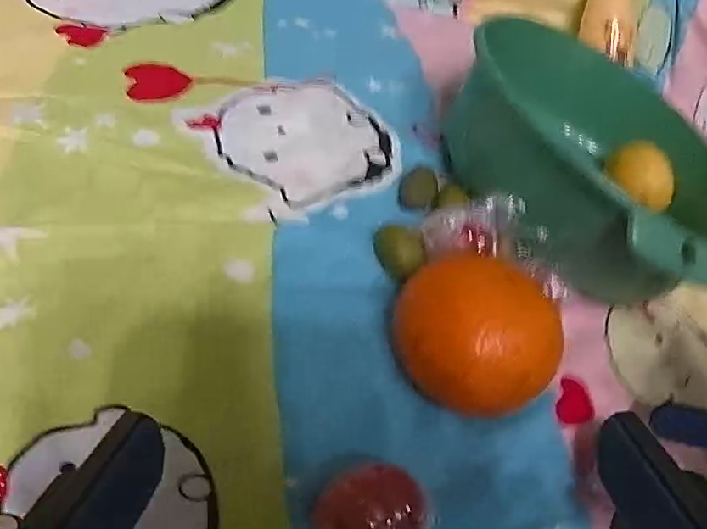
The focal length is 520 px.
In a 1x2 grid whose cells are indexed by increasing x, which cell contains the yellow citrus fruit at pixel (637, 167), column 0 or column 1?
column 1
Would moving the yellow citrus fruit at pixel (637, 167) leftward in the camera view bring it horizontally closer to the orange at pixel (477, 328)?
yes
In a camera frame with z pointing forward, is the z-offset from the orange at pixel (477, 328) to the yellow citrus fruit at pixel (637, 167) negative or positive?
positive
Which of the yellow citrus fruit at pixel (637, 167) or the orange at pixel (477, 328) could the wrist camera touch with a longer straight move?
the yellow citrus fruit
